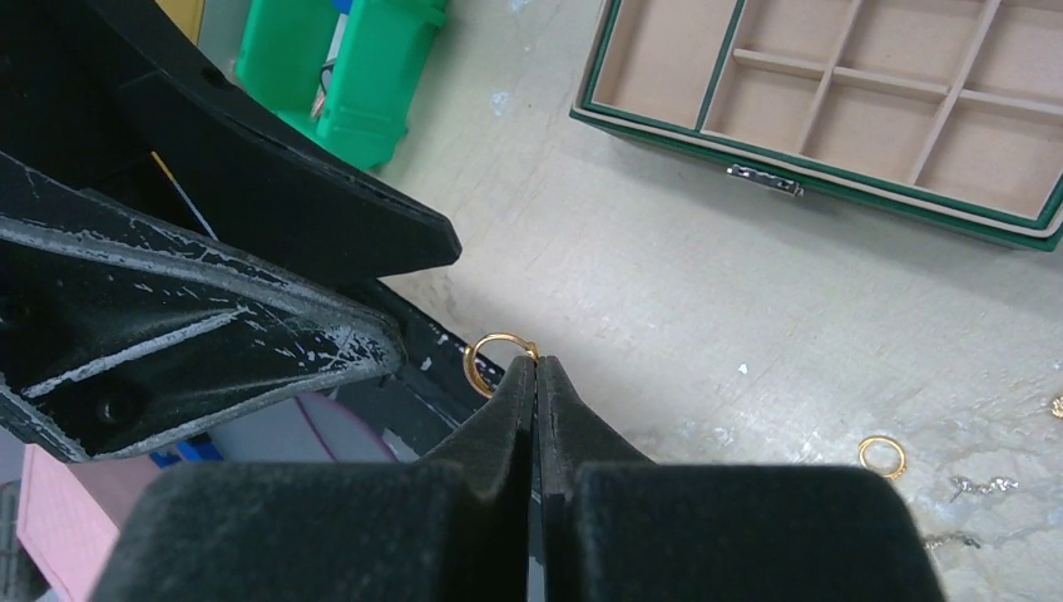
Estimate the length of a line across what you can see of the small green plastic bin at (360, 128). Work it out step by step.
Actual span ≈ 13.2 cm
Edges: (246, 30), (414, 88)
Apparent span = √((414 - 246)² + (88 - 30)²) = 178 px
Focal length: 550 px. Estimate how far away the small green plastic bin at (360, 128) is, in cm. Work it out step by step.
Distance from the camera = focal length · actual span / apparent span = 550 · 13.2 / 178 = 40.8 cm
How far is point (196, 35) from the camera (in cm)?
41.2
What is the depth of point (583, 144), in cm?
36.9
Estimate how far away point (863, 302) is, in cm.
29.6
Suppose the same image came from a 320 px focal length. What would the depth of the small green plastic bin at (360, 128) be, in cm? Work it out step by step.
Distance from the camera = focal length · actual span / apparent span = 320 · 13.2 / 178 = 23.7 cm
